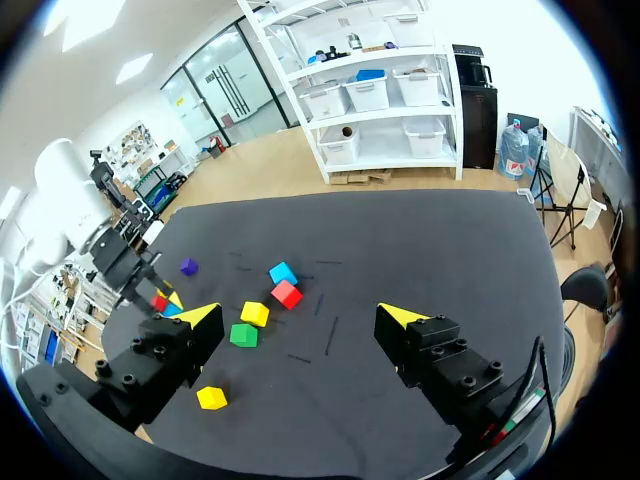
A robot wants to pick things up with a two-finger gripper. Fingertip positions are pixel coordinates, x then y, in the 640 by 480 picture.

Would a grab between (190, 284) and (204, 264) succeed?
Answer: No

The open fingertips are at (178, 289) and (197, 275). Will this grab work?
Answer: No

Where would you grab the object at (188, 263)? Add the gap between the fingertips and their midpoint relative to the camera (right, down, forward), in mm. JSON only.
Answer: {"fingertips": [[184, 279], [199, 260]], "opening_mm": 63, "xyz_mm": [-291, 93, 474]}

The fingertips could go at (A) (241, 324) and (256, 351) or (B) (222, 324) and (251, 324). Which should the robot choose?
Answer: A

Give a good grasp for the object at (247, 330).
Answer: [[231, 345], [266, 342]]

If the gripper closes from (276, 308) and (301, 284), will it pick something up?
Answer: Yes

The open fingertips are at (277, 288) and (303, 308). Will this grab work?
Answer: No

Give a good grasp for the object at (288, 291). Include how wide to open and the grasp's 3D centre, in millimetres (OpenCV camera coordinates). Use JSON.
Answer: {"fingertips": [[267, 301], [314, 292]], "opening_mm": 81, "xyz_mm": [-26, 100, 319]}

